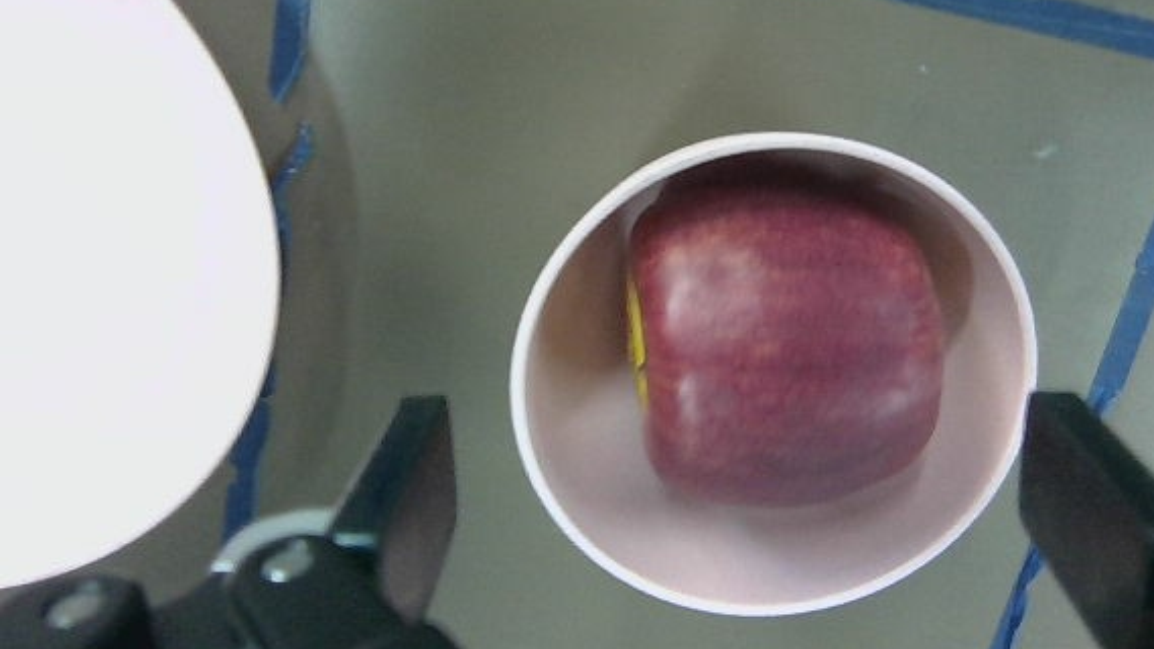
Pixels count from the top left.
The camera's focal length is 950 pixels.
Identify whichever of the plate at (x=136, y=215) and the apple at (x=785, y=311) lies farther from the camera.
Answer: The plate
